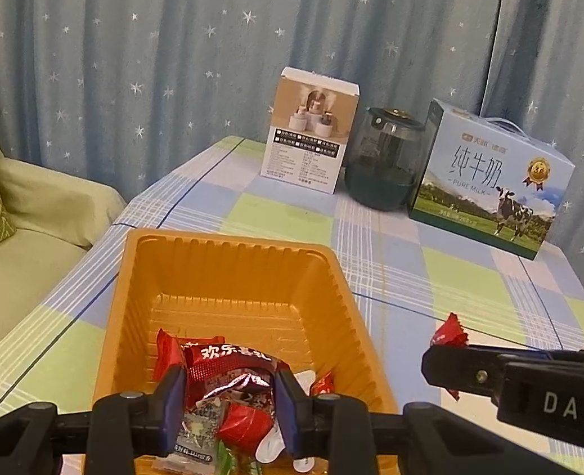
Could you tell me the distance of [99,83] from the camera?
97.5cm

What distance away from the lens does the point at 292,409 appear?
104 millimetres

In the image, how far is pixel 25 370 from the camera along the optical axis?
297mm

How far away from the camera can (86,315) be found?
0.373 meters

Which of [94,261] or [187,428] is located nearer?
[187,428]

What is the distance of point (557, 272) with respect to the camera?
0.715 m

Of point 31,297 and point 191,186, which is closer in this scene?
point 191,186

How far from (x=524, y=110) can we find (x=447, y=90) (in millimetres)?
187

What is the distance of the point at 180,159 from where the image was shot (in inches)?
40.32

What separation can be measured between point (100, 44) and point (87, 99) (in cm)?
16.4

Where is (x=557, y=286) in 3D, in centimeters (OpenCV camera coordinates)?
(49.6, 7.7, 66.0)

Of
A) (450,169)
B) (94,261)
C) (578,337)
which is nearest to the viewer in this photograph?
(94,261)

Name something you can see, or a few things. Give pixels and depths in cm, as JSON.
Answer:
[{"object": "crinkled dark-red foil packet", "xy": [232, 366], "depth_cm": 15.3}, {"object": "starred blue curtain", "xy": [187, 32], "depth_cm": 85.7}]

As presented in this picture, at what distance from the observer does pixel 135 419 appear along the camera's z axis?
0.294ft

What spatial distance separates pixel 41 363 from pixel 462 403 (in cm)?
41.4

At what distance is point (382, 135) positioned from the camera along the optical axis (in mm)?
674

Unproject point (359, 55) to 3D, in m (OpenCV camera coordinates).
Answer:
(0.155, -0.393, 0.843)

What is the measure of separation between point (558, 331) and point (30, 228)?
122.1 cm
